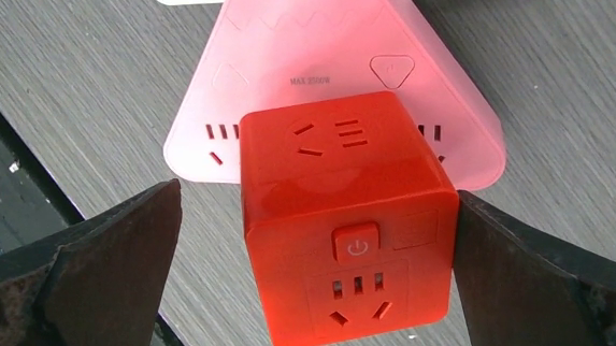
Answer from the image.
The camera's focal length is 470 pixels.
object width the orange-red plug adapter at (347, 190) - 2.3 inches.
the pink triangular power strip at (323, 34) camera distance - 6.8 inches.
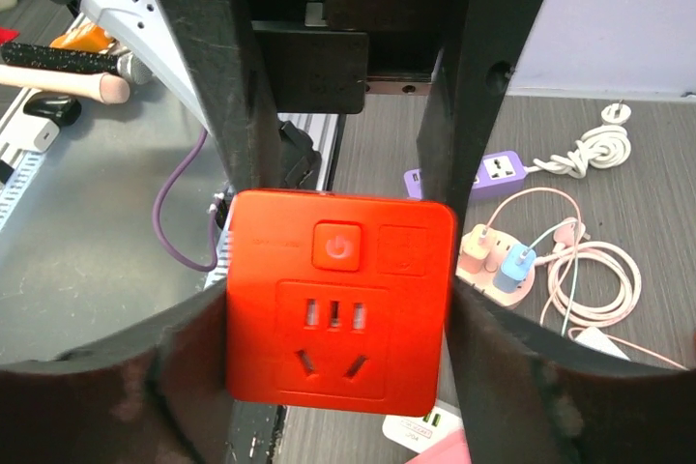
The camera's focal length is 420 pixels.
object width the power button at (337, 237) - 0.5 inches.
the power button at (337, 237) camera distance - 4.3 inches.
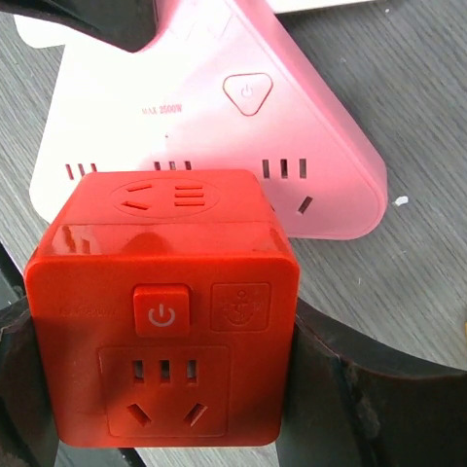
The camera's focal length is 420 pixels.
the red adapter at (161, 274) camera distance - 3.5 inches.
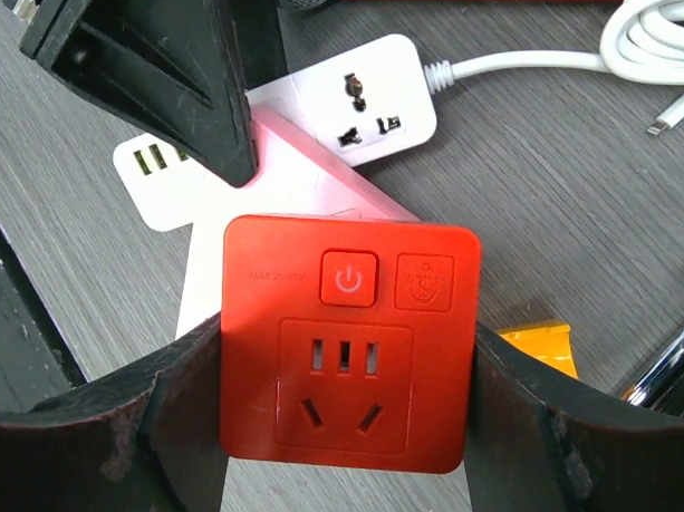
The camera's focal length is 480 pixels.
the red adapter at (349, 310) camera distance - 4.3 inches.
